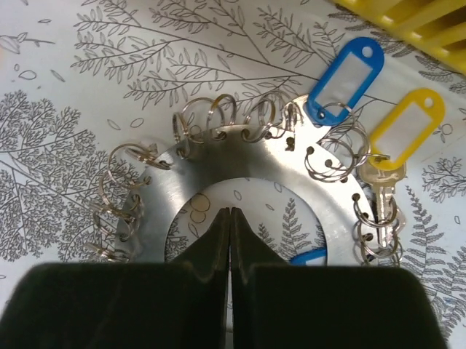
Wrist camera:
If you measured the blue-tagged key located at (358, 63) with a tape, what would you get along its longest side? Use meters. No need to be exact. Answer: 0.05 meters
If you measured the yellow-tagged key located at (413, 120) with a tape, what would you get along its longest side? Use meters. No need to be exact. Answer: 0.05 meters
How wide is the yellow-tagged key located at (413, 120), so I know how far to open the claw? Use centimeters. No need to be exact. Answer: 2 centimeters
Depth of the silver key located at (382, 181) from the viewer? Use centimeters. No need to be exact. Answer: 15 centimeters
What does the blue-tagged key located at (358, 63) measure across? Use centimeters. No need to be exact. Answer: 2 centimeters
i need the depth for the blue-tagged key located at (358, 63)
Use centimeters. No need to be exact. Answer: 14 centimeters
